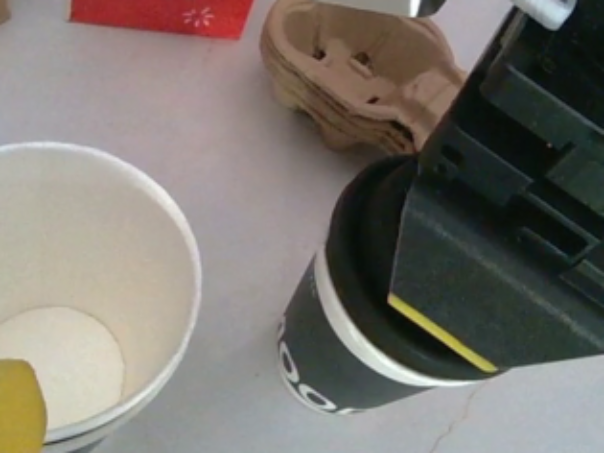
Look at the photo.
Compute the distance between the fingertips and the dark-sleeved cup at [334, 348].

147 millimeters

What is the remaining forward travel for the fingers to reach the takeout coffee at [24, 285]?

134 millimeters

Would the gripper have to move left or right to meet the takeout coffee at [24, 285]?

Left

